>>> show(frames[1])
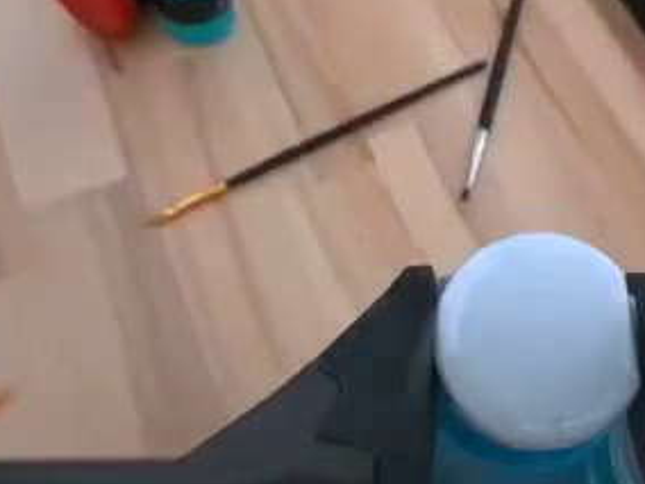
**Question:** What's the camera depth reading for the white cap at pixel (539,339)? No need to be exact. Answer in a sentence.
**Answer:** From where the picture was taken, the white cap at pixel (539,339) is about 0.08 meters away.

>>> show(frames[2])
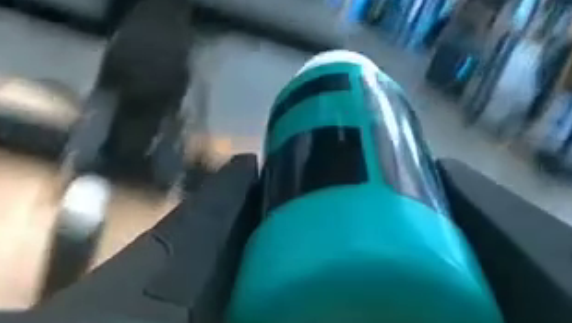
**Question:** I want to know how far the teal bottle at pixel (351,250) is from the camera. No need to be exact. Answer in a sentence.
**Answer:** The distance between the lens and the teal bottle at pixel (351,250) is 0.07 meters.

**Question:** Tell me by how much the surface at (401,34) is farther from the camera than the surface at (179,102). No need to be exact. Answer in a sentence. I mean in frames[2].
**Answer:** Measured from the camera, the surface at (401,34) sits behind the surface at (179,102) by 4.15 meters.

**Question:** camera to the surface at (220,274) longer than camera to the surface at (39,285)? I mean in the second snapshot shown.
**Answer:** no

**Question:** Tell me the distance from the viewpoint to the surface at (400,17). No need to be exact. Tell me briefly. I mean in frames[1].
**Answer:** The surface at (400,17) is at a depth of 0.35 meters.

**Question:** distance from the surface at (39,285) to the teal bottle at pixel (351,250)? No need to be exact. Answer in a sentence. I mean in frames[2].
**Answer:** A straight line from the surface at (39,285) to the teal bottle at pixel (351,250) would be 0.44 meters long.

